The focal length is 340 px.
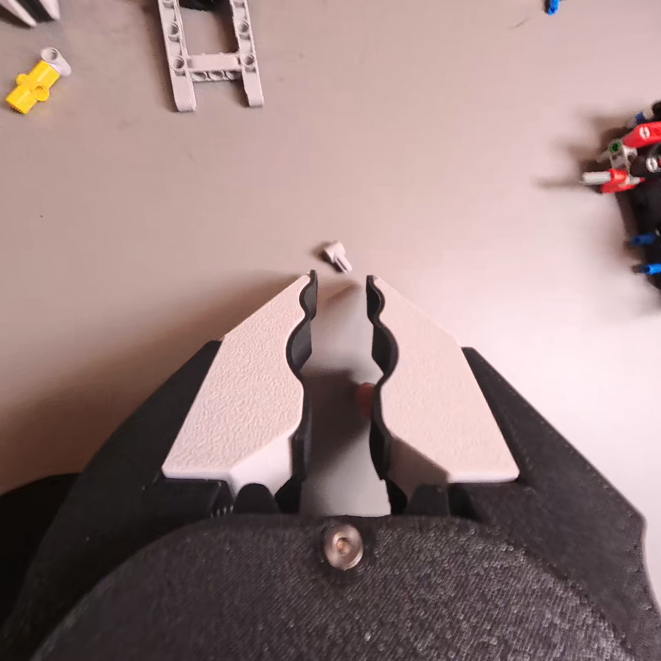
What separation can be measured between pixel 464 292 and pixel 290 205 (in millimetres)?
96

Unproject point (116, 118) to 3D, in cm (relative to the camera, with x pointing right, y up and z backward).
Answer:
(-10.0, 10.1, -15.7)

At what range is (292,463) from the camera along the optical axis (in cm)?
7.5

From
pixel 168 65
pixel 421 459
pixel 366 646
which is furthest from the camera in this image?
pixel 168 65

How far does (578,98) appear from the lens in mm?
181

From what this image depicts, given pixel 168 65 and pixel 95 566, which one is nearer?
pixel 95 566

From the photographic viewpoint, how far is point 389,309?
0.108 m

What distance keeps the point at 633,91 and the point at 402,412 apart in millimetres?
256

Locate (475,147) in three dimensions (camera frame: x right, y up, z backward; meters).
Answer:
(0.079, 0.100, -0.173)

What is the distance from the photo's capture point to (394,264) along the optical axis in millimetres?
163

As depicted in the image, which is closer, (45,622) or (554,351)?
(45,622)

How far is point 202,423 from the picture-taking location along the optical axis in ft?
0.245

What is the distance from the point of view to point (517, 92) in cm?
17.8

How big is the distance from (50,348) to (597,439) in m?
0.251

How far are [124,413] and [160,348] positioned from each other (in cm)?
2.9

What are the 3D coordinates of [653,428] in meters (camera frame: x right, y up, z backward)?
(0.163, -0.048, -0.166)

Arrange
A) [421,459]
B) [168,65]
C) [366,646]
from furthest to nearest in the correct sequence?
[168,65] → [421,459] → [366,646]

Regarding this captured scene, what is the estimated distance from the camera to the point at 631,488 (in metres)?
0.162

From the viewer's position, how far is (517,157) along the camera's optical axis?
17.4 centimetres

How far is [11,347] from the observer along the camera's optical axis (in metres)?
0.145

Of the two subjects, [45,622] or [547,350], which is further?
[547,350]

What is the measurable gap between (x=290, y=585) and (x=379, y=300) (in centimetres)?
8.5

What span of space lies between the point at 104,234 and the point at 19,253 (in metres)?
0.034
